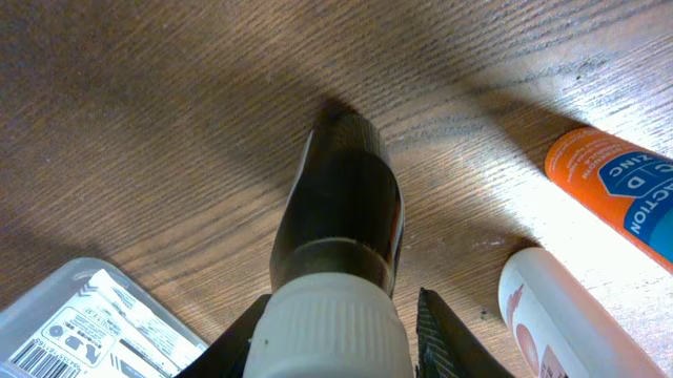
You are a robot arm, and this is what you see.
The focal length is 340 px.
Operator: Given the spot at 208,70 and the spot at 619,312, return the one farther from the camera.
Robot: The spot at 619,312, it's more distant.
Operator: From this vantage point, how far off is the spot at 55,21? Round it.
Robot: Approximately 13 cm.
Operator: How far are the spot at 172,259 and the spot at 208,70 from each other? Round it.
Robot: It's about 10 cm.
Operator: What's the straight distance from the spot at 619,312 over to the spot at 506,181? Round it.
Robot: I'd say 11 cm.
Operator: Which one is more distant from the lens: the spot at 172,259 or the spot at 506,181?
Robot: The spot at 172,259, I'd say.
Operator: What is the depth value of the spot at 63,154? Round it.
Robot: It's roughly 16 cm from the lens.
